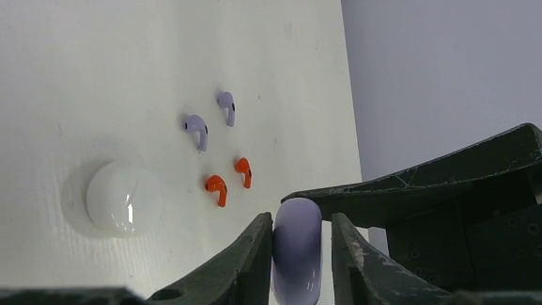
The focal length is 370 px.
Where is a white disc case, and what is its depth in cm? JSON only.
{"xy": [122, 197], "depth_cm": 21.9}
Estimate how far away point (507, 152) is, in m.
0.164
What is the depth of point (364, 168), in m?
0.842
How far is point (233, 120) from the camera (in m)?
0.356
